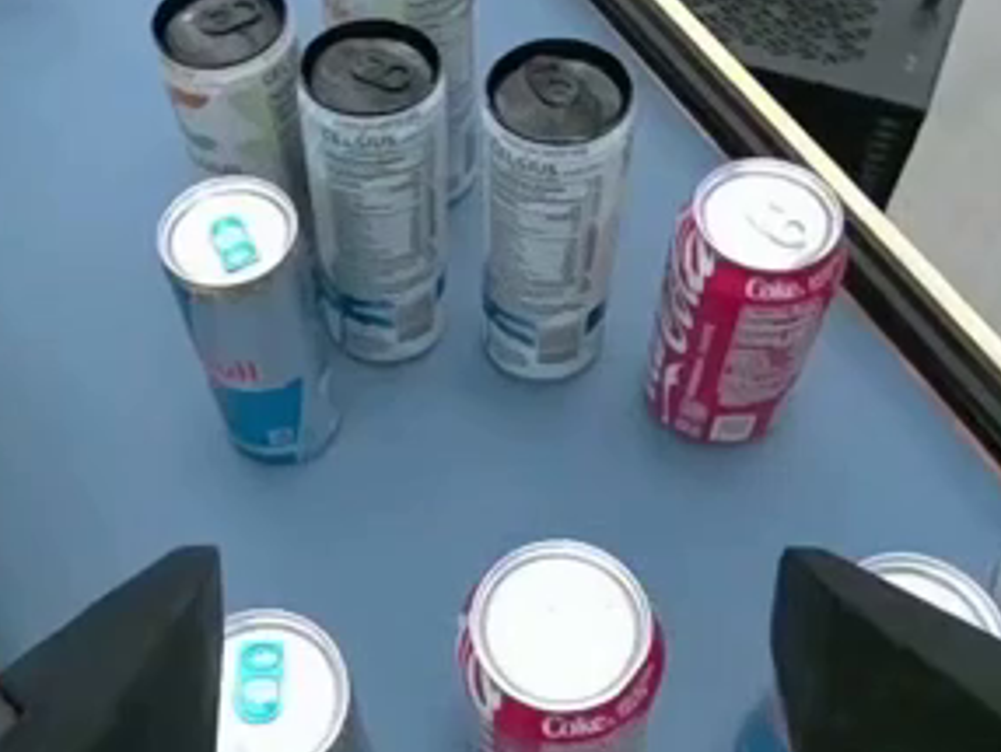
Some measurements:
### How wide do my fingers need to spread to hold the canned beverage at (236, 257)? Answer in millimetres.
Around 45 mm, I'd say.

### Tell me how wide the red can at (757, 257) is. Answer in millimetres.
Best guess: 62 mm.

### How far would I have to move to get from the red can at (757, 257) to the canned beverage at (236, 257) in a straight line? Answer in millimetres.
Straight line: 188 mm.

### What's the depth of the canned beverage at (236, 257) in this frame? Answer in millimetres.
Its depth is about 410 mm.

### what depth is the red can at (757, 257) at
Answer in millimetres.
Its depth is about 410 mm.

